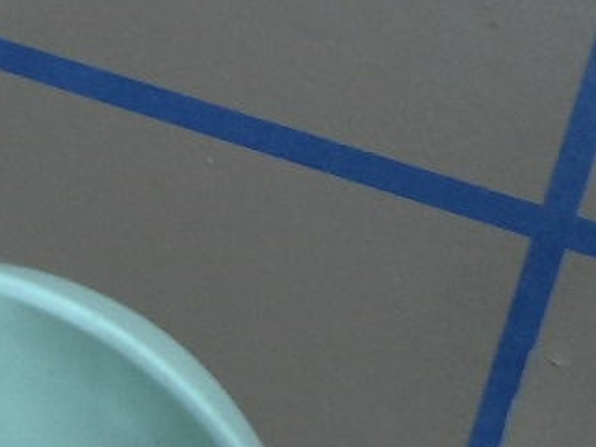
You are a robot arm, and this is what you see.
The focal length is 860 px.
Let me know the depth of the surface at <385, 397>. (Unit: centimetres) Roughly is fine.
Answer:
Its depth is about 29 cm.
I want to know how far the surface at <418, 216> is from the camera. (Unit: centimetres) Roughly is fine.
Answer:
It's 28 cm away.
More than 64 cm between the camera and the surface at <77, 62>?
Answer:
no
